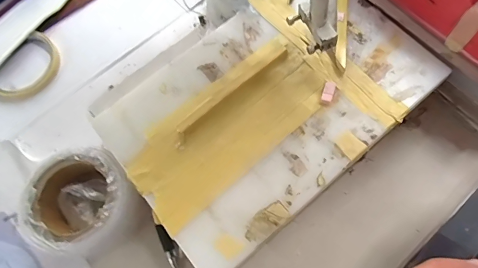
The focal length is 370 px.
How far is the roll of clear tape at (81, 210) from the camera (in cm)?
37.4
